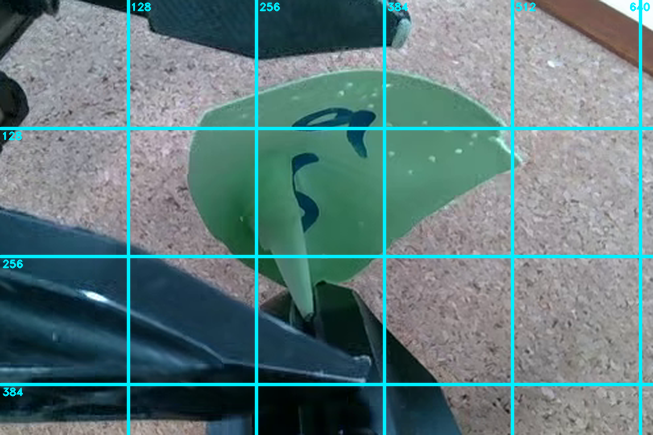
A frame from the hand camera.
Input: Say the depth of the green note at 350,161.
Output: approx. 9.9 centimetres
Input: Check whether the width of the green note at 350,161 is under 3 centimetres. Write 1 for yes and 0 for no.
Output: 0
